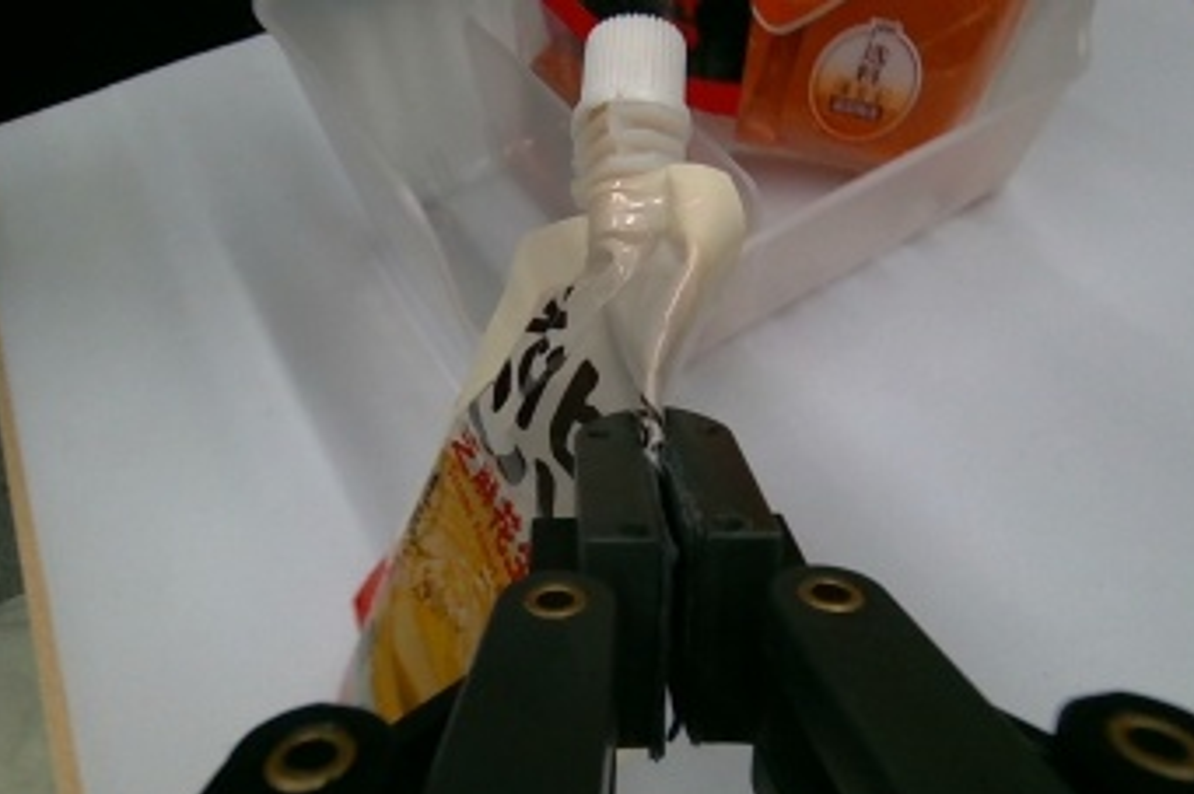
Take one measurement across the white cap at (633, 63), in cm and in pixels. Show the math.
Real size ≈ 1.8 cm
Endpoints: (586, 61), (684, 67)
Size in the image = √((684 - 586)² + (67 - 61)²) = 98 px
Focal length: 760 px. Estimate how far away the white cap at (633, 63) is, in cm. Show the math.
Distance = focal length · real size / size in the image = 760 · 1.8 / 98 = 14.0 cm
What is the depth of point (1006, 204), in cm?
27.8
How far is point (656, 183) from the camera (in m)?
0.129
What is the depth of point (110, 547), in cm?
22.7
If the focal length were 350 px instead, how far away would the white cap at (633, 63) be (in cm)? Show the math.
Distance = focal length · real size / size in the image = 350 · 1.8 / 98 = 6.4 cm
